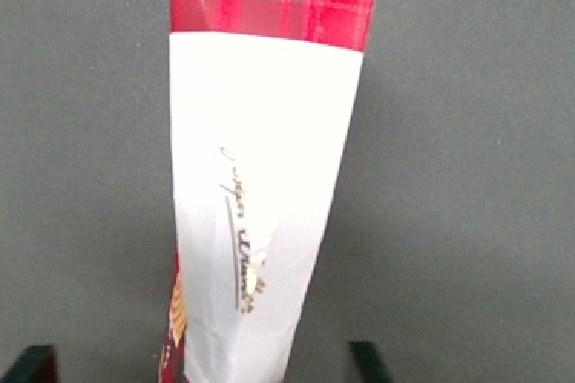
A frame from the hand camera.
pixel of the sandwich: can't see any sandwich
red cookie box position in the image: (x=259, y=190)
